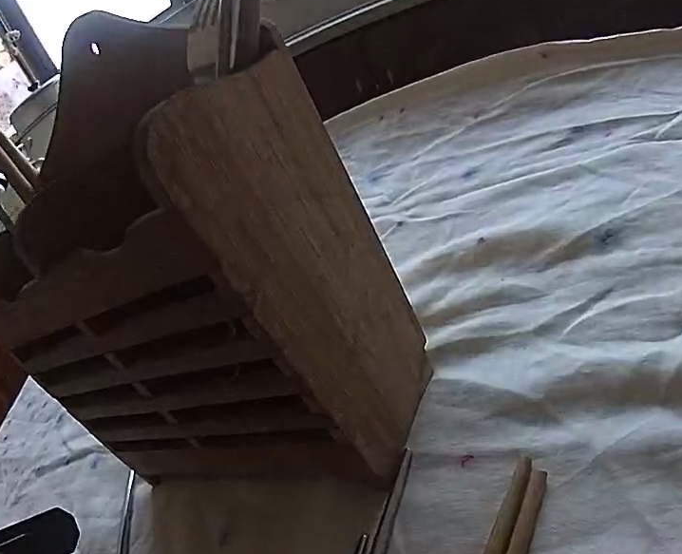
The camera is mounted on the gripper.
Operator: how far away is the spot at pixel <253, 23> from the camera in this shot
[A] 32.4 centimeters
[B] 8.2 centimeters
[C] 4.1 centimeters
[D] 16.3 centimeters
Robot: D
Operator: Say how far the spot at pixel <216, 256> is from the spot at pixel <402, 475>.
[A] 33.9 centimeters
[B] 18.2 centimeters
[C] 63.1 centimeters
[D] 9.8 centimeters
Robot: D
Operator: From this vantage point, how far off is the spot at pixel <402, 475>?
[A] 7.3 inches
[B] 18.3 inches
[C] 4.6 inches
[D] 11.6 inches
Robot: A
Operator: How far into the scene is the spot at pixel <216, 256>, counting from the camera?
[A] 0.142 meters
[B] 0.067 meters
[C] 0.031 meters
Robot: A
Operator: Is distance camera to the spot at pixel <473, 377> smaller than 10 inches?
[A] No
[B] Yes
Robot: B
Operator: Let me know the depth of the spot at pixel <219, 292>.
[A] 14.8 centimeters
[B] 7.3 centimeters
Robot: A
